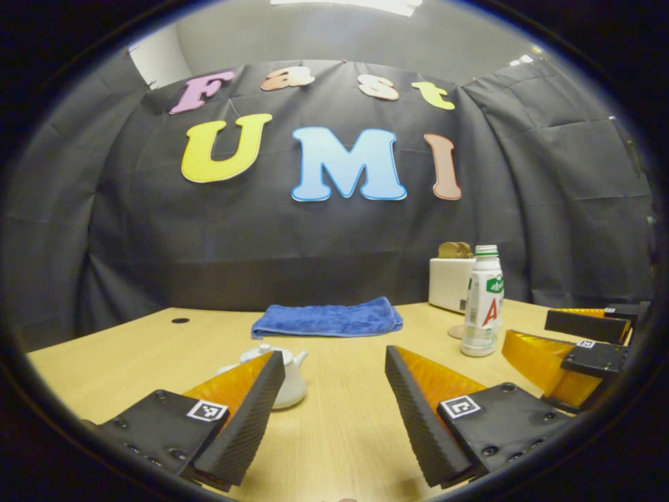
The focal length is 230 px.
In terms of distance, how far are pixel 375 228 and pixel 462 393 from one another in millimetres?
654

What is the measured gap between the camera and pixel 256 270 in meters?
0.659

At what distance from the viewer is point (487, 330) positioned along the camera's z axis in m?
0.263

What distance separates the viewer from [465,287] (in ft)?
1.680

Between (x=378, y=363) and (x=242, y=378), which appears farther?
(x=378, y=363)

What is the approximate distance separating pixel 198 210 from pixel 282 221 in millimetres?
299

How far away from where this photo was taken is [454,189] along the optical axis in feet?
2.463

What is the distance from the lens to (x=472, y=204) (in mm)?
753

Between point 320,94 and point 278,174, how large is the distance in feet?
1.606

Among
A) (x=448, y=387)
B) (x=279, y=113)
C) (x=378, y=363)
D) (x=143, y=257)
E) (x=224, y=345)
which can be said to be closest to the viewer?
(x=448, y=387)

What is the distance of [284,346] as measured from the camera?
406 millimetres

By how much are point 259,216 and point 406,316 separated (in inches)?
21.88

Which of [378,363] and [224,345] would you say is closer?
[378,363]

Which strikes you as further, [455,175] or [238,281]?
[455,175]

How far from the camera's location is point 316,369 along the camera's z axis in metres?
0.311

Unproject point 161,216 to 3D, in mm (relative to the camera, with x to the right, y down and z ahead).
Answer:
(-610, -144, 603)

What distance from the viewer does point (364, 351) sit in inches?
14.89

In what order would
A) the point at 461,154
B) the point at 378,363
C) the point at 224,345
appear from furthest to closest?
the point at 461,154 → the point at 224,345 → the point at 378,363

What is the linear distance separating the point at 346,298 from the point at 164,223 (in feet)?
2.281

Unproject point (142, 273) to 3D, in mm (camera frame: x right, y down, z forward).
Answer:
(-708, 89, 590)

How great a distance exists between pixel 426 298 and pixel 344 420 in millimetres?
629

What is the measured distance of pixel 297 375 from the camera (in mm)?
222

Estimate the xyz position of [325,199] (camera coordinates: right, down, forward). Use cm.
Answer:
(-2.9, -18.5, 68.7)
